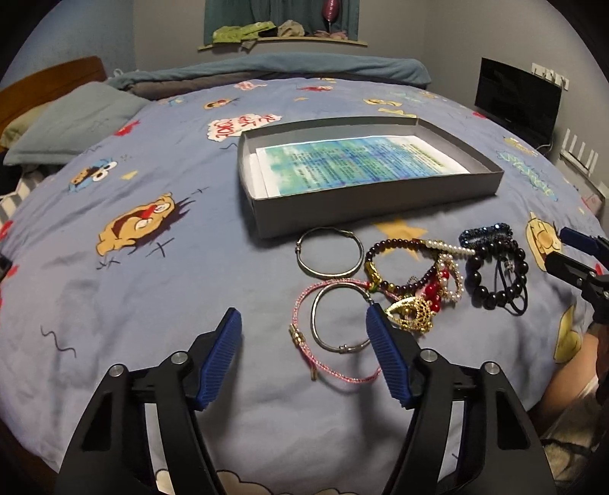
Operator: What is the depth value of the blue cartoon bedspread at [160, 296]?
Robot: 0.138 m
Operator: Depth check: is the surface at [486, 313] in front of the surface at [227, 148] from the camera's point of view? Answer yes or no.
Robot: yes
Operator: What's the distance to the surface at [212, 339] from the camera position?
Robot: 0.087 m
